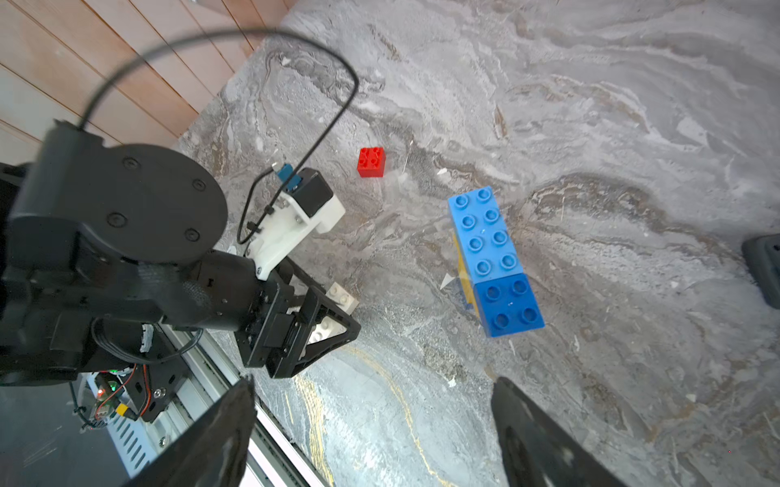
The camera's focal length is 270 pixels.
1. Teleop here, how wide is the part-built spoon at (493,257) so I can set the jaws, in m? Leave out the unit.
0.034
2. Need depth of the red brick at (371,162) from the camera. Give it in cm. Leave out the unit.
36.0
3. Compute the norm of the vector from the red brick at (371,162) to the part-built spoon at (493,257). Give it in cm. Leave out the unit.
22.2
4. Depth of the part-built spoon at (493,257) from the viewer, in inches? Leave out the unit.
7.3
